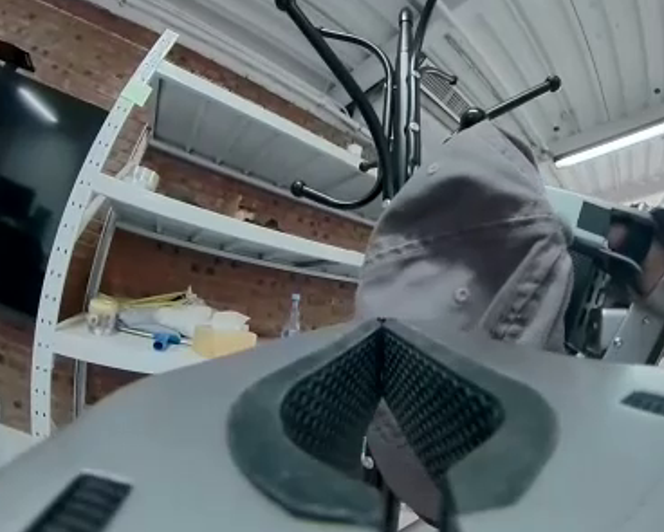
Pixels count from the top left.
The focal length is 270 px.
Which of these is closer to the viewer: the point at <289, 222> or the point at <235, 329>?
The point at <235, 329>
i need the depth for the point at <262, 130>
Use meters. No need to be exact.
1.0 m
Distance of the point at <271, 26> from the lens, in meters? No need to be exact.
1.4 m
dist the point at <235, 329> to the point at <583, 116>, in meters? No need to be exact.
3.0 m
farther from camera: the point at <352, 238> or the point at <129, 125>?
The point at <352, 238>
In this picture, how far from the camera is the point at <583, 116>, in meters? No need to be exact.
1.6 m
